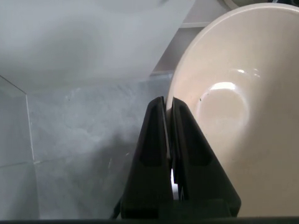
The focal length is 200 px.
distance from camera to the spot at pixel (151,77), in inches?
Roughly 33.9 in.
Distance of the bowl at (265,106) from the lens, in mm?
Roughly 178 mm.
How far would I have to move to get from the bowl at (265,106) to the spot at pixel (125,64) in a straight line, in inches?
Roughly 17.5 in.
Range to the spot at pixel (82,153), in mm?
Roughly 743 mm.
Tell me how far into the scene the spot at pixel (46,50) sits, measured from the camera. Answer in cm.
Roughly 40.2 cm.
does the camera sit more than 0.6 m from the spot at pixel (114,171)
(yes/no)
Yes.
